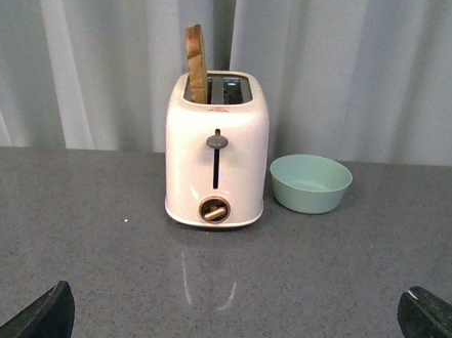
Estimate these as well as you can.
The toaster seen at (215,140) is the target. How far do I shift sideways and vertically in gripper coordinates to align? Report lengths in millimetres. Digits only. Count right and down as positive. (13, 87)
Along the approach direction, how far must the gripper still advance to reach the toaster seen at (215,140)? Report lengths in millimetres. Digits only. 350
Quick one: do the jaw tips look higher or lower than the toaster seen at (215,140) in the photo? lower
